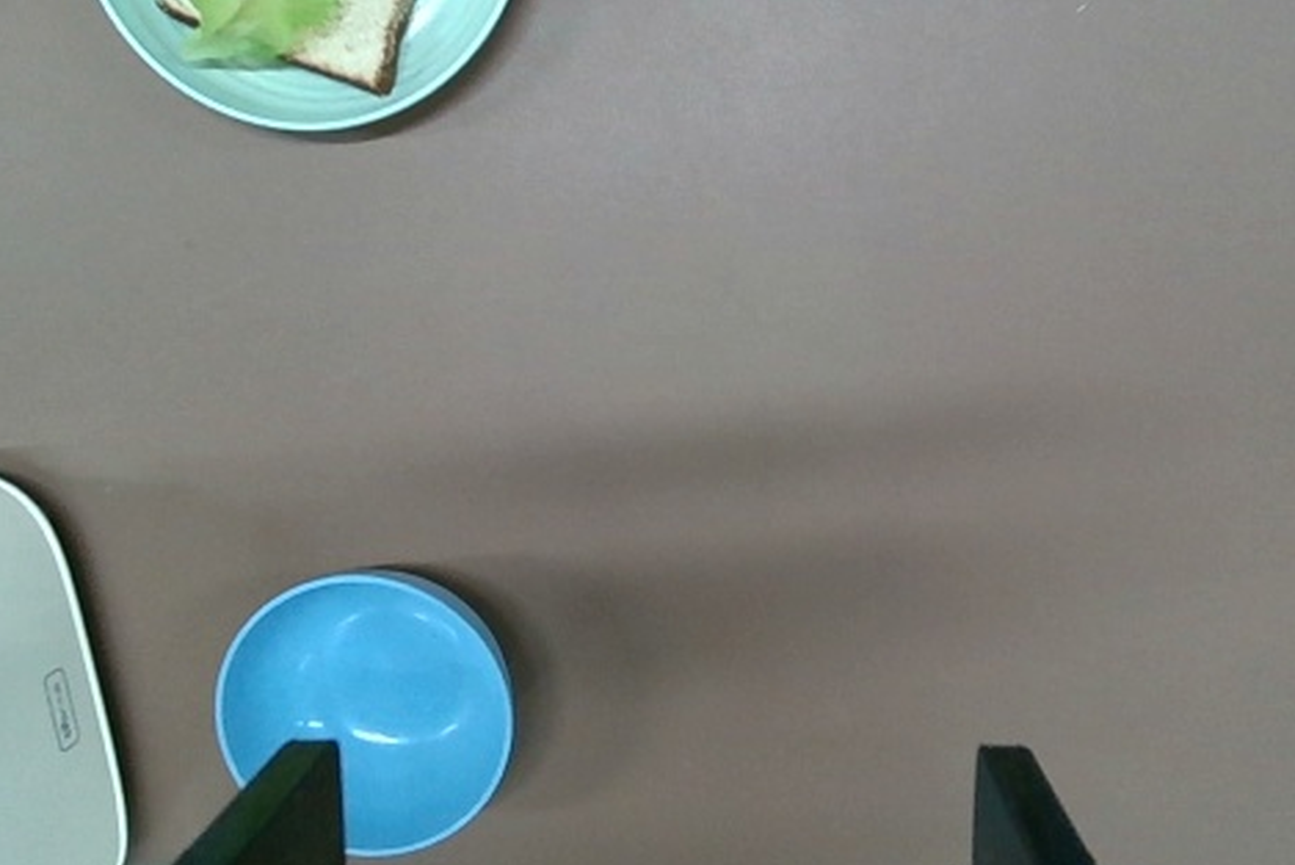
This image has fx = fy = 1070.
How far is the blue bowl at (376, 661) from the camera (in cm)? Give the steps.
True span ~ 13.6 cm
Edge pixels: (247, 624), (495, 784)
Span in the image = sqrt((495 - 247)**2 + (784 - 624)**2) = 295 px
Distance from the camera = focal length * true span / span in the image = 1070 * 13.6 / 295 = 49.3 cm
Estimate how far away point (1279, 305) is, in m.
0.51
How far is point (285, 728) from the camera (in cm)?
51.6
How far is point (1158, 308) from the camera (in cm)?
50.8
